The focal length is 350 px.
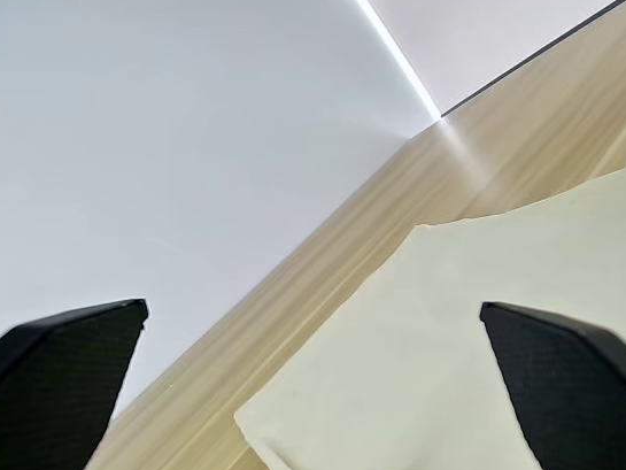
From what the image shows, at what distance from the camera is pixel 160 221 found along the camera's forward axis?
66.4 centimetres

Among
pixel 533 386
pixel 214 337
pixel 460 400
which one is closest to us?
pixel 533 386

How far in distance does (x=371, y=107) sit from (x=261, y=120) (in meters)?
0.28

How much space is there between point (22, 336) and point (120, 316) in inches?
0.94

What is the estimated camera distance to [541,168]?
343 mm

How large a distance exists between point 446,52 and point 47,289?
3.141 feet

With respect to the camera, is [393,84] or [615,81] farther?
[393,84]

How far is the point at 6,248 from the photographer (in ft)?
1.87

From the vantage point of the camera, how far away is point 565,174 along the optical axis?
0.31m

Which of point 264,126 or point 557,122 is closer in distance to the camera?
point 557,122

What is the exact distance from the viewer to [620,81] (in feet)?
1.21

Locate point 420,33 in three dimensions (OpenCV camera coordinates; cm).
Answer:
(25.1, -46.5, 86.5)

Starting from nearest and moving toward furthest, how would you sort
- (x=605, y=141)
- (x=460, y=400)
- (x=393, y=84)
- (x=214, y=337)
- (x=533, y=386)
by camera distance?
(x=533, y=386)
(x=460, y=400)
(x=605, y=141)
(x=214, y=337)
(x=393, y=84)

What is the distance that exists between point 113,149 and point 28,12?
25.3cm

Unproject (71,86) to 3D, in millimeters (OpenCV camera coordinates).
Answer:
(-420, -256, 628)

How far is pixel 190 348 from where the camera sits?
0.66 meters

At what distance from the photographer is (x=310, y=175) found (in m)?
0.79

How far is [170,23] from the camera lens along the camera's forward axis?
69.0 cm

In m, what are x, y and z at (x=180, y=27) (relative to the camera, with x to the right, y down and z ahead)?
(-0.251, -0.392, 0.699)

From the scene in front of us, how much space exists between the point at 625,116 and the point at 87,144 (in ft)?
2.44

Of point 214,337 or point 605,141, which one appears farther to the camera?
point 214,337

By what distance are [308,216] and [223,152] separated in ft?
0.72

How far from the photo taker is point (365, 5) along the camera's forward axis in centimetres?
88.2
